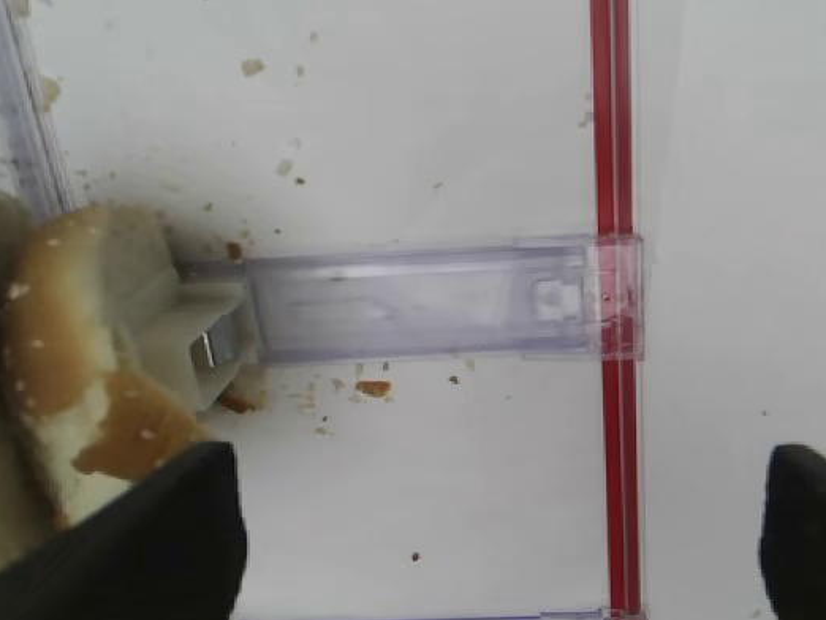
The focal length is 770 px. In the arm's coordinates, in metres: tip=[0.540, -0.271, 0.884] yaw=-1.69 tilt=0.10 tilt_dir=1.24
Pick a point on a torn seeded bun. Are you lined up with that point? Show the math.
Torn seeded bun: at (94, 271)
Spot straight below the gripper: (541, 266)
Gap right in the image: about -0.089 m
Gap up in the image: about 0.020 m
Image right, in the arm's axes = (cos(yaw), sin(yaw)) = (cos(-1.69), sin(-1.69)) = (-0.119, -0.993)
Image up, in the arm's axes = (-sin(yaw), cos(yaw)) = (0.993, -0.119)
Move = gap right * image right + gap up * image up = -0.089 * (-0.119, -0.993) + 0.020 * (0.993, -0.119) = (0.030, 0.086) m
New position = tip + move = (0.540, -0.271) + (0.030, 0.086) = (0.570, -0.185) m
Length of the move = sqrt(0.030^2 + 0.086^2) = 0.091 m
Lined up (within 0.02 m)? 0.091 >= 0.02, so no
